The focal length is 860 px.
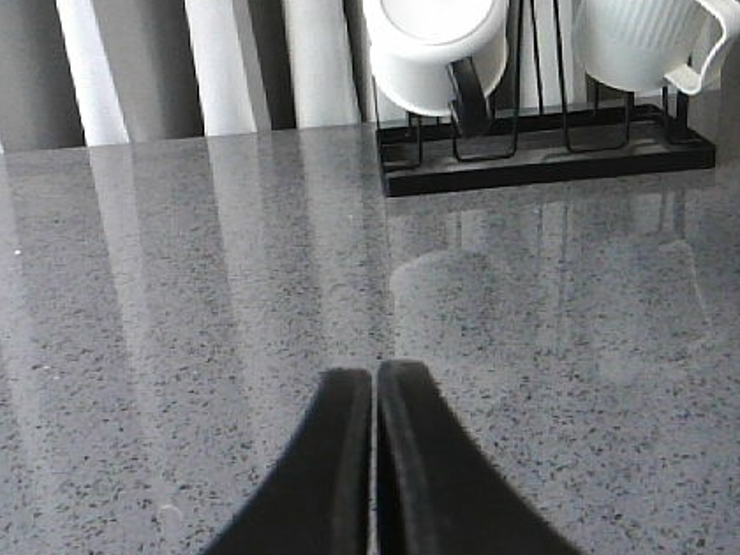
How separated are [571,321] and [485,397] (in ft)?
0.24

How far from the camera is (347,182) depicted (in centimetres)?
62.3

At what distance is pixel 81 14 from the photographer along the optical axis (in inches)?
28.85

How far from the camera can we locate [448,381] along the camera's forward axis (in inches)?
14.52

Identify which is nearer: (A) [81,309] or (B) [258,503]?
(B) [258,503]

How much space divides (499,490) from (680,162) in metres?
0.55

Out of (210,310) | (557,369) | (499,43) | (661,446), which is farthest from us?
(499,43)

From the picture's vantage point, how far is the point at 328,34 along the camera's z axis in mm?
750

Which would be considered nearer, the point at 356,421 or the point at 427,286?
the point at 356,421

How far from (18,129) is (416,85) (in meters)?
0.43

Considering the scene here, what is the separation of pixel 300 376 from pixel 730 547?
18.4 centimetres

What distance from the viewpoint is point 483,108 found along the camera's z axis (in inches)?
20.50

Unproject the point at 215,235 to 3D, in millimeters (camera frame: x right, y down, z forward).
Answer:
(-98, -27, 552)

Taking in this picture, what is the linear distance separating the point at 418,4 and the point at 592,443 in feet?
0.97

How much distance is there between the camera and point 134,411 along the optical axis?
1.220 feet

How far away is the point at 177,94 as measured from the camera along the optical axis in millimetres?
795

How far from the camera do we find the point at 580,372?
36.4cm

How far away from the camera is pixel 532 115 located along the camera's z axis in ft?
2.27

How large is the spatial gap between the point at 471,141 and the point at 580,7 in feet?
0.44

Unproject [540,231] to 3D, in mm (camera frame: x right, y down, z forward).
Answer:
(101, -27, 508)

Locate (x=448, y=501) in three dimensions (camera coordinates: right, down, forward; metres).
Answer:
(0.007, 0.020, 0.080)

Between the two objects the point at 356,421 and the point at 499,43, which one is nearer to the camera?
the point at 356,421

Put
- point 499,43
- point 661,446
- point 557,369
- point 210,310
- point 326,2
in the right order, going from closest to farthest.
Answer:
point 661,446, point 557,369, point 210,310, point 499,43, point 326,2
